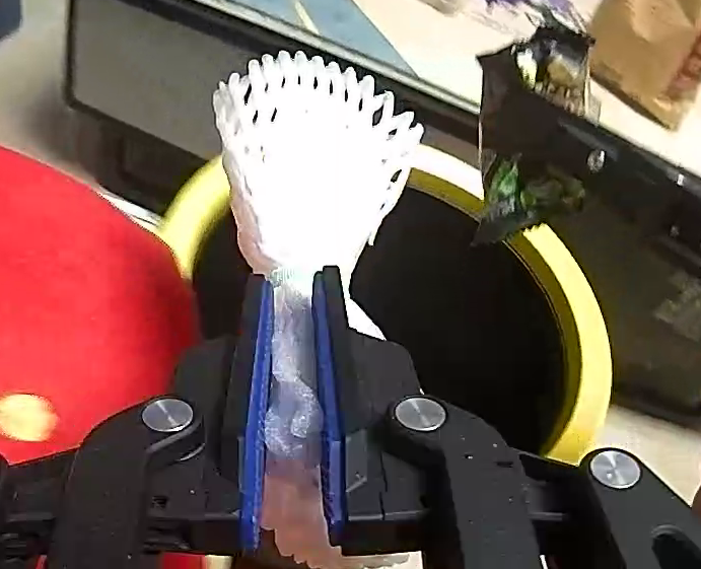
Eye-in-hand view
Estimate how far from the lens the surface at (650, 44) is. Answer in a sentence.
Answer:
The surface at (650, 44) is at a depth of 71.5 cm.
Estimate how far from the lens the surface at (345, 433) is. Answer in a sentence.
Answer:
The surface at (345, 433) is at a depth of 8.4 cm.
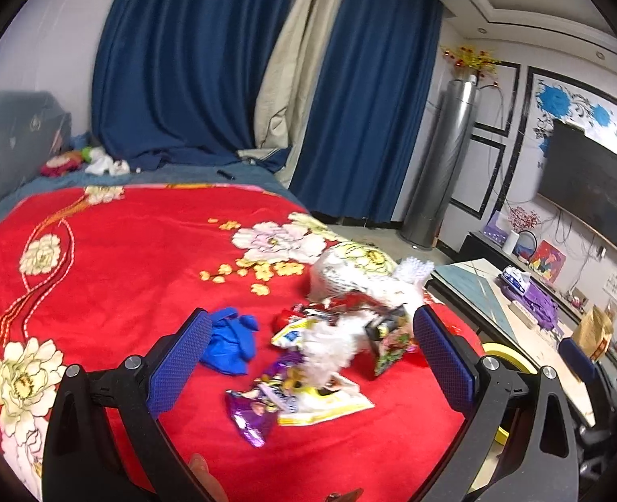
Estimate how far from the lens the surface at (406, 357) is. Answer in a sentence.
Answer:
The surface at (406, 357) is at a depth of 25.3 cm.
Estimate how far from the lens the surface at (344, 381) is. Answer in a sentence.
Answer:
The surface at (344, 381) is at a depth of 19.8 cm.
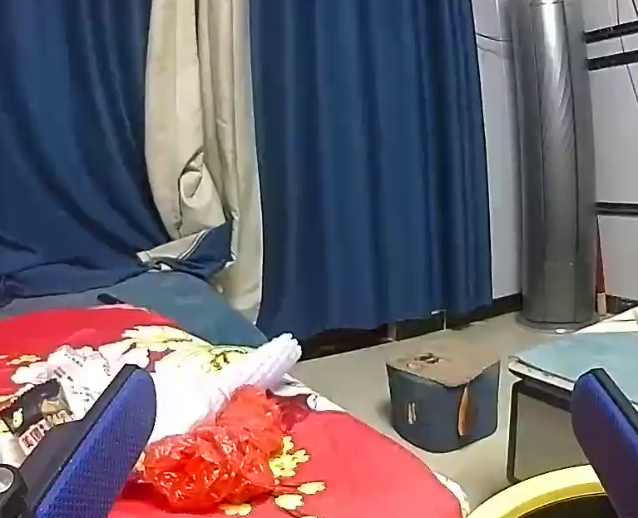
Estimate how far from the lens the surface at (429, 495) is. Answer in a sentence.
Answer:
The surface at (429, 495) is at a depth of 30.0 cm.
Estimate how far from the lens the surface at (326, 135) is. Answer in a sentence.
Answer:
The surface at (326, 135) is at a depth of 200.9 cm.
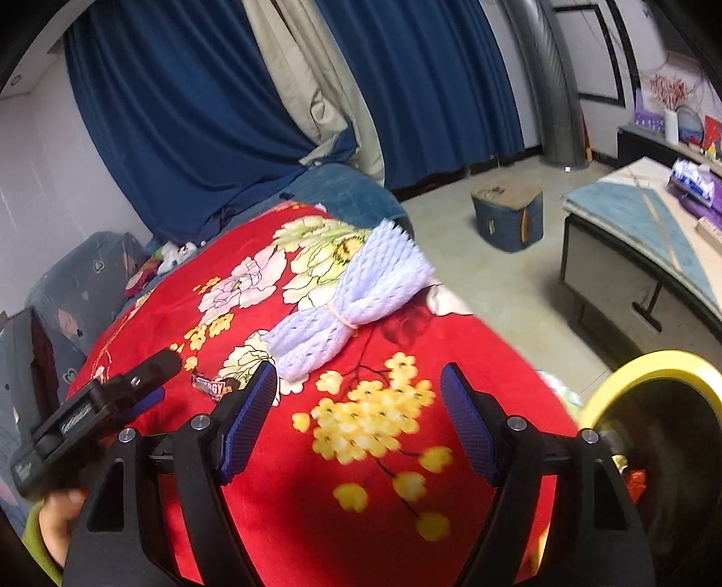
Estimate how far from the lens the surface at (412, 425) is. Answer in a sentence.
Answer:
The surface at (412, 425) is at a depth of 15.2 cm.
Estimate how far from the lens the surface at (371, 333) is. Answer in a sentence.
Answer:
The surface at (371, 333) is at a depth of 22.0 cm.
